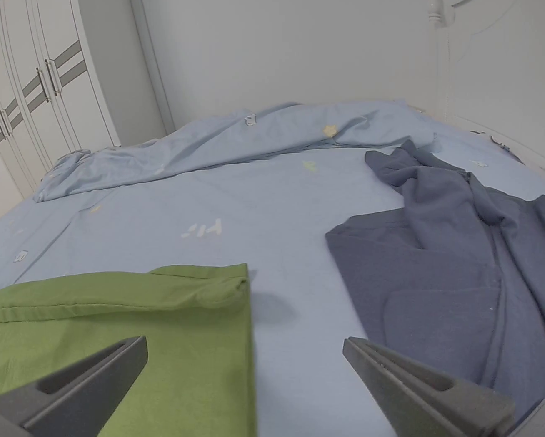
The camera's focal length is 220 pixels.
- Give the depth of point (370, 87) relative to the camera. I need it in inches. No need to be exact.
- ~47 in.
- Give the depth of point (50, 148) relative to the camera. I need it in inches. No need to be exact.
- ~38 in.
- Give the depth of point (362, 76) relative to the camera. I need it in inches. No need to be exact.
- ~46 in.
